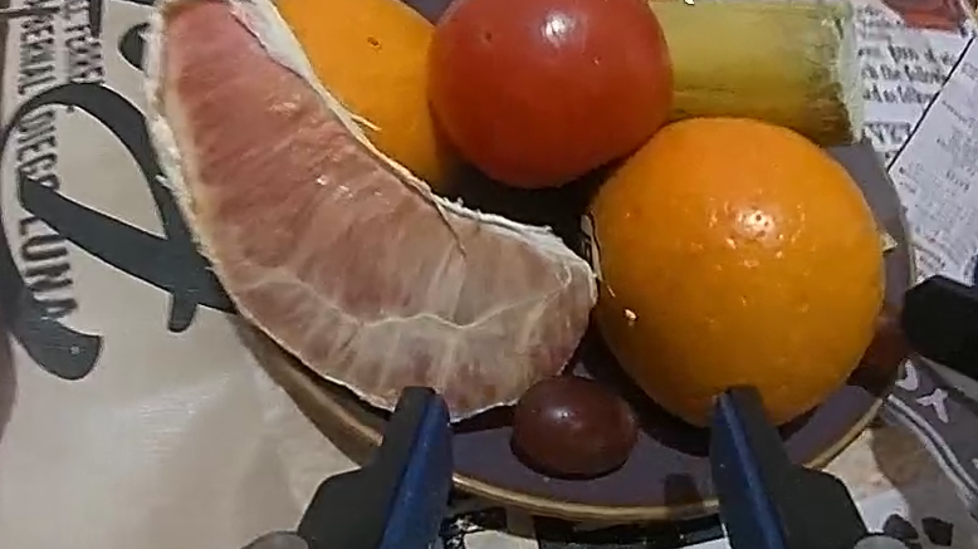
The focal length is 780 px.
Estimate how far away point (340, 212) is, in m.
0.133
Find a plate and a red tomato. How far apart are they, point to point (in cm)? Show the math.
Plate: pixel (663, 480), depth ~ 15.2 cm
Red tomato: pixel (552, 78), depth ~ 14.2 cm
Difference in the image plane ~ 8.3 cm
Depth difference = 15.2 - 14.2 = 1.0 cm
Total distance = sqrt(difference in the image plane**2 + depth difference**2) = sqrt(8.3**2 + 1.0**2) = 8.4 cm
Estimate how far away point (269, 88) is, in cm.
12.7
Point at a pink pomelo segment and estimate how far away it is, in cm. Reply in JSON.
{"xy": [391, 288], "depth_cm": 13.7}
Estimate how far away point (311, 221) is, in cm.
13.2
